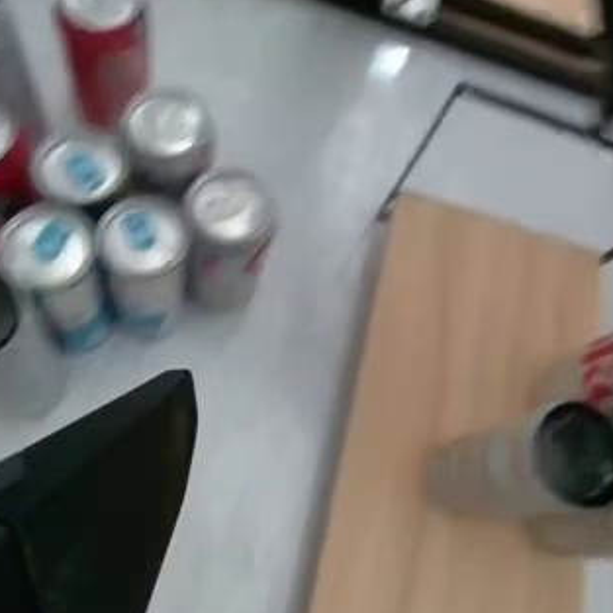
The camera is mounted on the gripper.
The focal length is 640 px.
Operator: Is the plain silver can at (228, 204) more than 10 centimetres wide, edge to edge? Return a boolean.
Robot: False
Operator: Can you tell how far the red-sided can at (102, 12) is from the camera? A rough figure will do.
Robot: About 43 centimetres
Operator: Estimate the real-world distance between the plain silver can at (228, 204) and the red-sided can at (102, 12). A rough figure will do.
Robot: About 16 centimetres
